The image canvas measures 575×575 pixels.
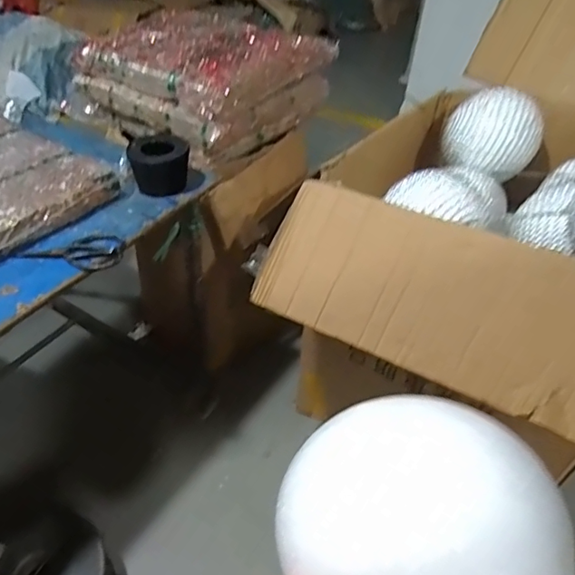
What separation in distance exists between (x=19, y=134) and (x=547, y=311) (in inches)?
43.28

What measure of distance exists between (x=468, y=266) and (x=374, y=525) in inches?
25.54

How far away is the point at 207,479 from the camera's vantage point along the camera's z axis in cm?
131.0

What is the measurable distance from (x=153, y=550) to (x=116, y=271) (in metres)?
1.003

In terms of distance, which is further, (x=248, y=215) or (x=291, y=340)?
(x=291, y=340)

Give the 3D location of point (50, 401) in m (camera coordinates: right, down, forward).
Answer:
(-0.727, 0.344, 1.435)

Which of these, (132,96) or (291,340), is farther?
(291,340)

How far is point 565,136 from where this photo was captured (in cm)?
138.2

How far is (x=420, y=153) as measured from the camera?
4.690 ft

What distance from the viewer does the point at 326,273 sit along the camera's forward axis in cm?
97.9

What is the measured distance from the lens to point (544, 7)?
54.57 inches

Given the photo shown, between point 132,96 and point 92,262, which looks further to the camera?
point 132,96

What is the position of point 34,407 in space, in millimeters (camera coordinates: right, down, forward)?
(-770, 361, 1418)

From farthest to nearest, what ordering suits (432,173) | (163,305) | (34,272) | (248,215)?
(163,305)
(248,215)
(432,173)
(34,272)

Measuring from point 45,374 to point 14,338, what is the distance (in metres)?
0.178

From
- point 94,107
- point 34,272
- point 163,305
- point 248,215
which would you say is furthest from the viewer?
point 163,305

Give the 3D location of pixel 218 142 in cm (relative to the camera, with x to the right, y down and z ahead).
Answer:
(-16.0, -30.6, 115.4)

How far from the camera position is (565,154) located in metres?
1.388

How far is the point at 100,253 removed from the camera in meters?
0.860

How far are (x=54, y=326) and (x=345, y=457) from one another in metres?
1.589

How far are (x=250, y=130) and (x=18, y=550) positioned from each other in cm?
110.4

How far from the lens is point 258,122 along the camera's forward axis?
126.5 centimetres

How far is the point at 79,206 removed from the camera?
36.20 inches
